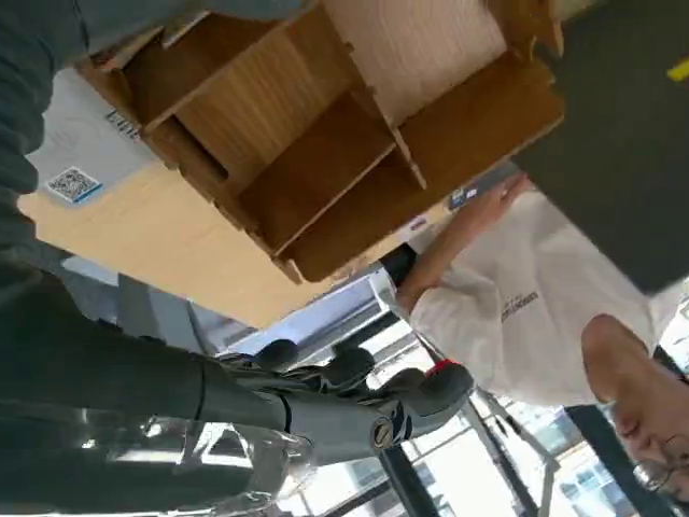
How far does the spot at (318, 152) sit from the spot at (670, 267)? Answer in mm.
approx. 222 mm
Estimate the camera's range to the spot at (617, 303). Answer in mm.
approx. 849 mm
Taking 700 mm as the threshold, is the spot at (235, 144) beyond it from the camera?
no
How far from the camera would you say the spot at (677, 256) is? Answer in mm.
approx. 275 mm
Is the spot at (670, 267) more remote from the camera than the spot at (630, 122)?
no
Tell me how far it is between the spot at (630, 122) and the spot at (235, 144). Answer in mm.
approx. 272 mm
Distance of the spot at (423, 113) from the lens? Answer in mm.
approx. 307 mm
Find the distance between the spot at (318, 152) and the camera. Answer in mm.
approx. 281 mm
